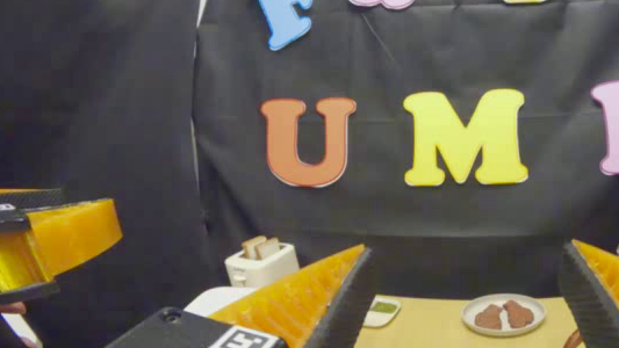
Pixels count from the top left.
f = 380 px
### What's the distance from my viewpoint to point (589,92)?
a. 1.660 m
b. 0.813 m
b. 0.813 m

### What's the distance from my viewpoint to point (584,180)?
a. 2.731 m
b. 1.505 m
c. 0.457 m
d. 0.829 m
d. 0.829 m

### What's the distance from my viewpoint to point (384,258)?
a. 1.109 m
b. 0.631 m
a. 1.109 m

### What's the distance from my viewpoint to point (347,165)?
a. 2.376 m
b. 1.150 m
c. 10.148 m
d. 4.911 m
b. 1.150 m

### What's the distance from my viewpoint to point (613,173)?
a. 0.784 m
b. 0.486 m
a. 0.784 m

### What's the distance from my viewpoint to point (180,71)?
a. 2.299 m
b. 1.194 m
b. 1.194 m

